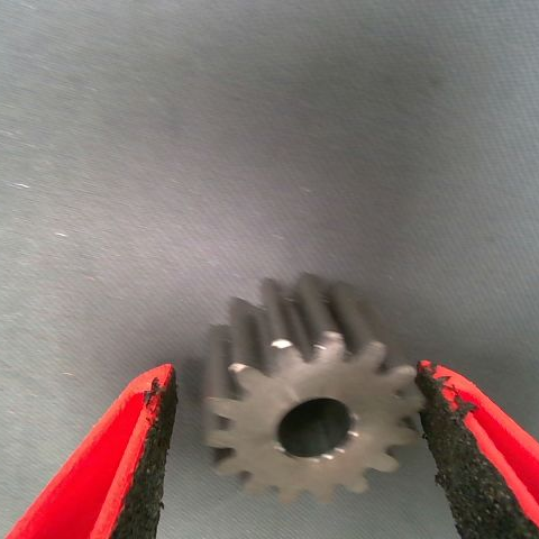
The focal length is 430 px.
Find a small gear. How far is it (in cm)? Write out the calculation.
Position in the image: (271, 437)
Opposite edges: (314, 275), (314, 494)
Size in pixels = 494 − 275 = 219 px
Real size ≈ 4.6 cm
Depth = focal length × real size ÷ size in pixels = 430 × 4.6 ÷ 219 = 9.0 cm
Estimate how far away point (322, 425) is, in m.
0.090
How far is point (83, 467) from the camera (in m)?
0.064
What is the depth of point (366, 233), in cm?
9.6
